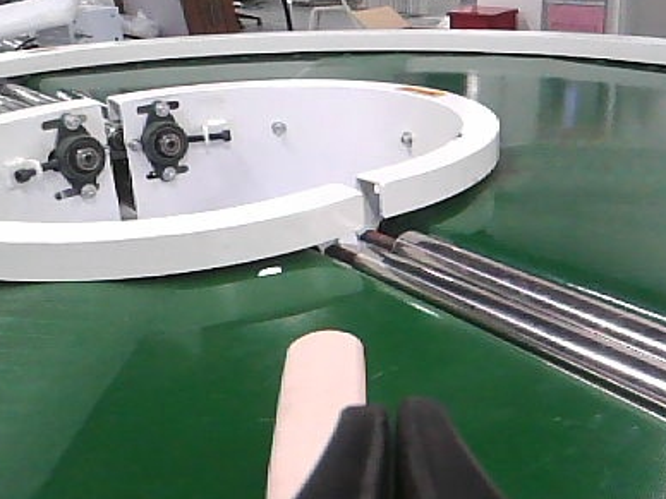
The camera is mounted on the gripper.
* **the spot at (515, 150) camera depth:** 36.9 in
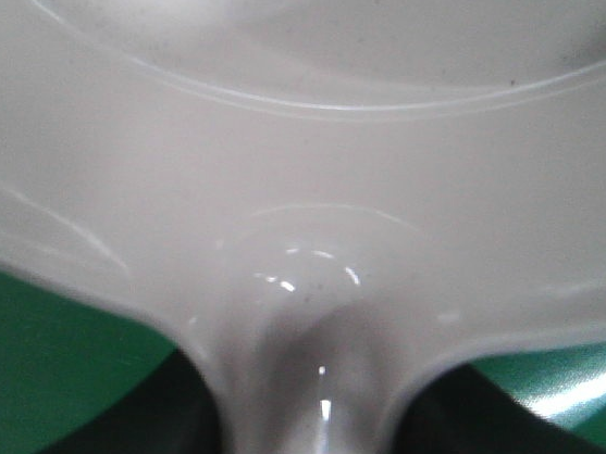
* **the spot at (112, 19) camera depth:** 4.4 in
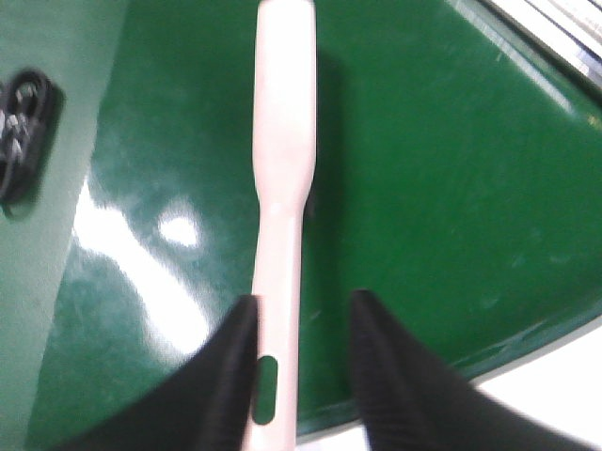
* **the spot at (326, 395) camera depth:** 10.9 in
